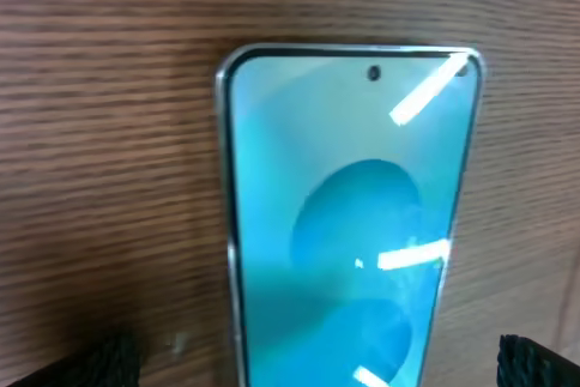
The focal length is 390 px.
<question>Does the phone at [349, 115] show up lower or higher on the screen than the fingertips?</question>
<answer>higher</answer>
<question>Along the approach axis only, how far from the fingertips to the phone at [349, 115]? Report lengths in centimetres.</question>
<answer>2.4 centimetres</answer>
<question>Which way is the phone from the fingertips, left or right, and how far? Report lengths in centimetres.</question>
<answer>right by 0.7 centimetres</answer>
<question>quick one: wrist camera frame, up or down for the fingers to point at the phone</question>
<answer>up</answer>
